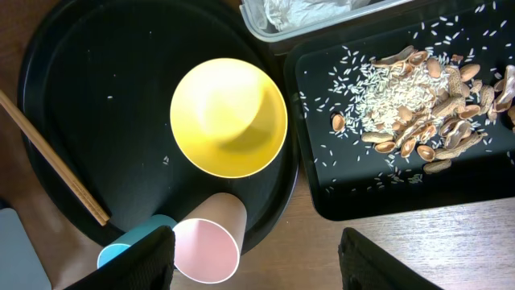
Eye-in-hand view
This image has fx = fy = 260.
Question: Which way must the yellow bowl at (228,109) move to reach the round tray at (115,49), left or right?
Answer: left

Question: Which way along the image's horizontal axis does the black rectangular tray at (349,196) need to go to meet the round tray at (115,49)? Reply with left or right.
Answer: left

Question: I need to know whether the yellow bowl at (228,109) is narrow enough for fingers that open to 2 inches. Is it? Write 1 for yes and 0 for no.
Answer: 0

